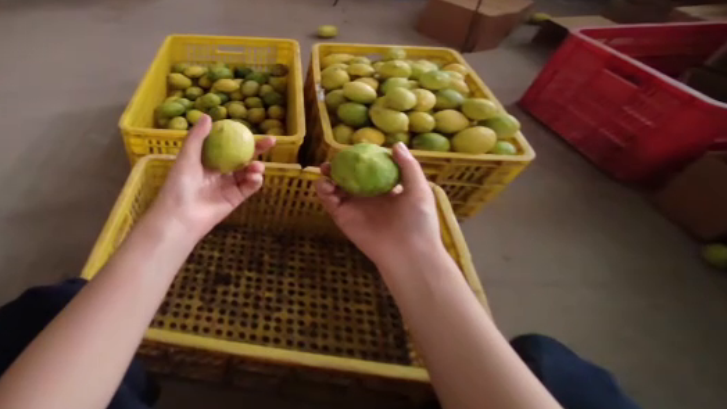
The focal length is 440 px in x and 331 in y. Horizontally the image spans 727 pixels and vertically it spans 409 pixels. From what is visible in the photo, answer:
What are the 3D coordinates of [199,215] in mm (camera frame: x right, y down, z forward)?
(-125, 17, 347)

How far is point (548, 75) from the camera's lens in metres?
1.413

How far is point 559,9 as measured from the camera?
2.231 meters

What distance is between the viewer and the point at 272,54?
106.3 centimetres

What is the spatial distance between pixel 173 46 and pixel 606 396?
1031 millimetres

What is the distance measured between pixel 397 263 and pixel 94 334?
22.3 cm

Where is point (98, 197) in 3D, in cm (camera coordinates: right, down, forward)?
(-57.2, 0.7, 89.9)

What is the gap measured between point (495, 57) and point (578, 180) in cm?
71.1

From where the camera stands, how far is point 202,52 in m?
1.020

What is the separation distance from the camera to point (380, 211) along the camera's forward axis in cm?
41.3

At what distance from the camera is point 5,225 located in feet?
2.577

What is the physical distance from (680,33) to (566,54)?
1.356 feet

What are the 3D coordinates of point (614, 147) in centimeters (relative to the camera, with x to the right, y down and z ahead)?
(59.3, -21.2, 137.7)

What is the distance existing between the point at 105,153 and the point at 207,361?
0.686 meters

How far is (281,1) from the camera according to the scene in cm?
172.5

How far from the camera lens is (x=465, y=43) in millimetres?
1685

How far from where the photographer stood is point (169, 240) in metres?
0.330

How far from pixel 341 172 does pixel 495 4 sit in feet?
5.258
